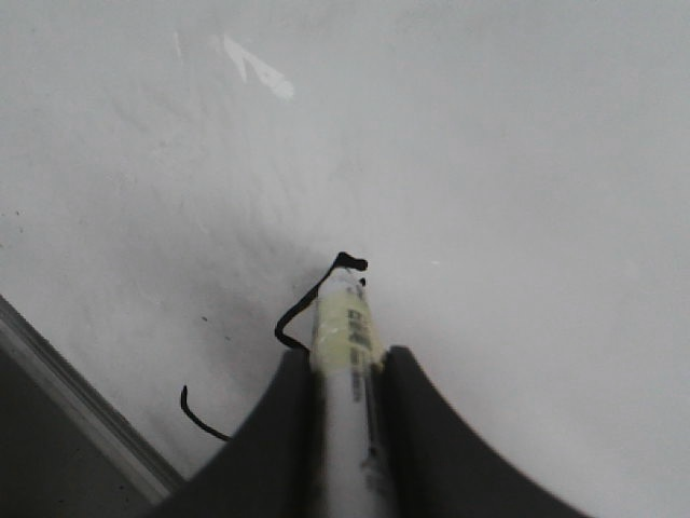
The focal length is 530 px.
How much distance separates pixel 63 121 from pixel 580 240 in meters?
0.208

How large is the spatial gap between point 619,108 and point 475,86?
0.135 feet

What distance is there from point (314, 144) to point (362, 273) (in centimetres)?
4.9

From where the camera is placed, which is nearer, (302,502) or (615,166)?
(302,502)

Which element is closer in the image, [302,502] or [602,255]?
[302,502]

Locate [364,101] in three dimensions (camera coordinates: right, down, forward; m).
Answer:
(0.005, -0.049, 0.178)

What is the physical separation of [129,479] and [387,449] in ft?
0.619

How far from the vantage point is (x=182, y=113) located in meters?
0.204

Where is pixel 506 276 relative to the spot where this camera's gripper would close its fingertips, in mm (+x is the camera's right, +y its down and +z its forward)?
(49, -23, 51)

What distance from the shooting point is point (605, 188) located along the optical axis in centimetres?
15.6

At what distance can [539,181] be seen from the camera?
0.530 feet

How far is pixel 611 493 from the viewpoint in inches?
6.52

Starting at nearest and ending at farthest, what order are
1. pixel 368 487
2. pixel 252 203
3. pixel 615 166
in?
pixel 368 487, pixel 615 166, pixel 252 203

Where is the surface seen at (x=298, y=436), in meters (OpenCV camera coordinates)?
(-0.008, 0.029, 0.080)

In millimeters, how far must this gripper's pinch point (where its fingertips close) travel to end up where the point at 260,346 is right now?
94

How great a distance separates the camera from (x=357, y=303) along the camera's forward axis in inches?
5.80

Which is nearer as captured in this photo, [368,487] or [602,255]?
[368,487]

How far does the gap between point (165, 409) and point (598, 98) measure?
0.200 metres

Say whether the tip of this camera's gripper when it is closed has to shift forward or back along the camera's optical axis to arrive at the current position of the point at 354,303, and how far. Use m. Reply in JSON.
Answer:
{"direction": "forward", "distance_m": 0.028}

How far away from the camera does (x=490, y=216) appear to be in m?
0.168

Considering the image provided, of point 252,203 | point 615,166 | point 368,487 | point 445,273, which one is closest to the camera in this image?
point 368,487

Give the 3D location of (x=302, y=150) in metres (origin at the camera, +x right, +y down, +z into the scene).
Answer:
(-0.017, -0.035, 0.188)

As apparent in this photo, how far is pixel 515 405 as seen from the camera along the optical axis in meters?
0.173

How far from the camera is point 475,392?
6.96 inches

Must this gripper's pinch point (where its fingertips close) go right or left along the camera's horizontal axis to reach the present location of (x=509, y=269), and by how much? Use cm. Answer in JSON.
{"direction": "right", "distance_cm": 5.0}

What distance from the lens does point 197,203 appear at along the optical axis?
20.7 cm

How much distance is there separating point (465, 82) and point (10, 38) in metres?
0.198
